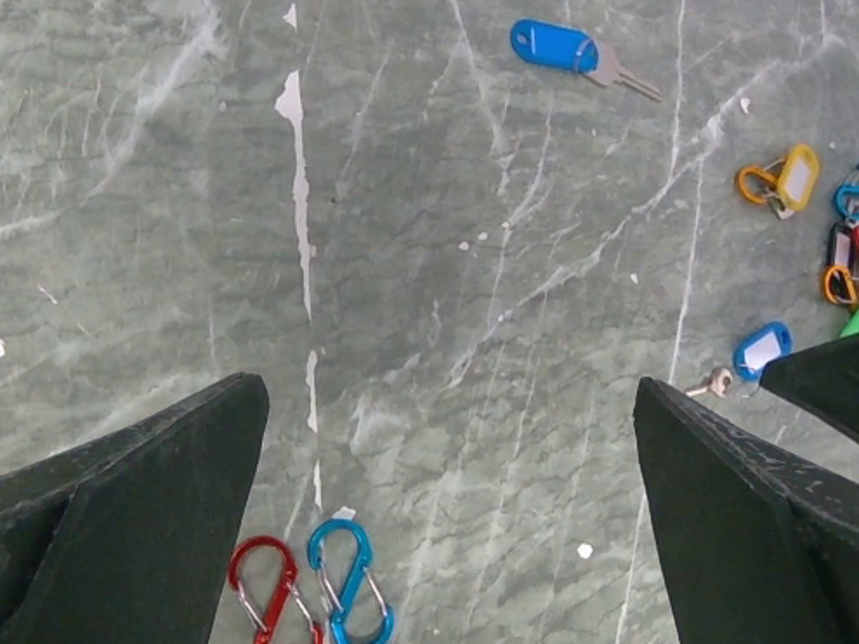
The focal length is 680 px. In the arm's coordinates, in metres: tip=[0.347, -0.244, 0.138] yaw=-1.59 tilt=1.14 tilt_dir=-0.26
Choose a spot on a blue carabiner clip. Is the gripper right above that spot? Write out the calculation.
Blue carabiner clip: pixel (360, 571)
Where the gripper would land: (327, 422)
Gap right in the picture ≈ 0.014 m
Gap up in the picture ≈ -0.055 m
Picture right, in the arm's axes = (cos(yaw), sin(yaw)) = (cos(-1.59), sin(-1.59)) = (-0.019, -1.000)
Picture up, in the arm's axes = (-sin(yaw), cos(yaw)) = (1.000, -0.019)
Move = gap right * picture right + gap up * picture up = 0.014 * (-0.019, -1.000) + (-0.055) * (1.000, -0.019) = (-0.055, -0.013) m
Goal = tip + move = (0.347, -0.244) + (-0.055, -0.013) = (0.292, -0.257) m
Length of the move = sqrt((-0.055)^2 + (-0.013)^2) = 0.057 m
Lined up (within 0.02 m)? 0.057 >= 0.02, so no
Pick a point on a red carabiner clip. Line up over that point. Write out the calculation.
Red carabiner clip: pixel (266, 620)
Where the gripper would land: (327, 422)
Gap right in the picture ≈ -0.019 m
Gap up in the picture ≈ -0.069 m
Picture right, in the arm's axes = (cos(yaw), sin(yaw)) = (cos(-1.59), sin(-1.59)) = (-0.019, -1.000)
Picture up, in the arm's axes = (-sin(yaw), cos(yaw)) = (1.000, -0.019)
Move = gap right * picture right + gap up * picture up = -0.019 * (-0.019, -1.000) + (-0.069) * (1.000, -0.019) = (-0.069, 0.020) m
Goal = tip + move = (0.347, -0.244) + (-0.069, 0.020) = (0.278, -0.224) m
Length of the move = sqrt((-0.069)^2 + 0.020^2) = 0.072 m
Lined up already (within 0.02 m)? 0.072 >= 0.02, so no
